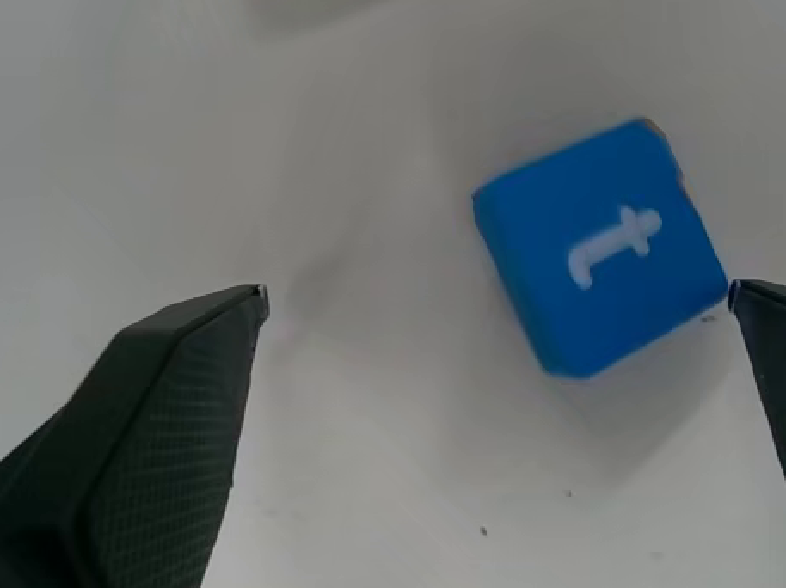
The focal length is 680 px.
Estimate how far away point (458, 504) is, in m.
0.122
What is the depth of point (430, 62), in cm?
12.8
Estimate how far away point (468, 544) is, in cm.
12.2
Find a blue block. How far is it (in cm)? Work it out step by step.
Position in the image: (592, 231)
Edge pixels: (559, 154), (644, 344)
Span in pixels = sqrt((644 - 559)^2 + (344 - 154)^2) = 208 px
Physical span ≈ 3.4 cm
Depth = focal length * physical span / span in pixels = 680 * 3.4 / 208 = 11.1 cm
